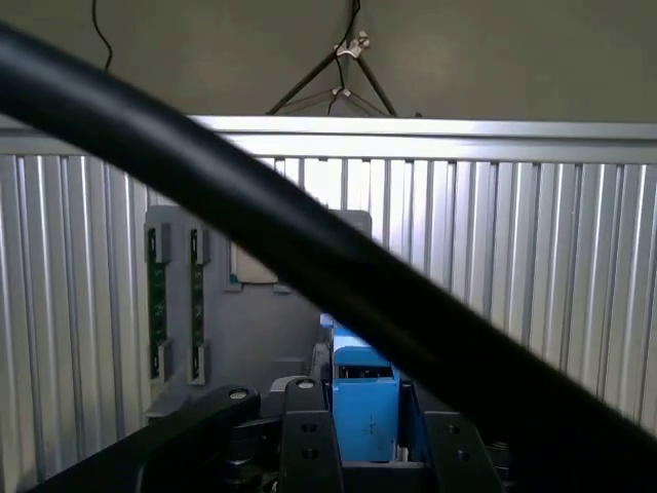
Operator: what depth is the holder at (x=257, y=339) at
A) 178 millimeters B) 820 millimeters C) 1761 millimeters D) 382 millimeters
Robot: D
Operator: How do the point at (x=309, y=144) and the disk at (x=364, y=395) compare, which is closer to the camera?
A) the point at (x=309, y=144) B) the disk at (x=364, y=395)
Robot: B
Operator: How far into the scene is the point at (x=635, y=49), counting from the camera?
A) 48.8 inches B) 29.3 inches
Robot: A
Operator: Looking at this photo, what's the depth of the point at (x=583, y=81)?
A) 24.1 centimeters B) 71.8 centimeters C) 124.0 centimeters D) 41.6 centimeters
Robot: C
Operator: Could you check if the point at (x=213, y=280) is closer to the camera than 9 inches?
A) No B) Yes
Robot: A
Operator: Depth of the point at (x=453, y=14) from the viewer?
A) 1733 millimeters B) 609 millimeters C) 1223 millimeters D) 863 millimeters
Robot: C
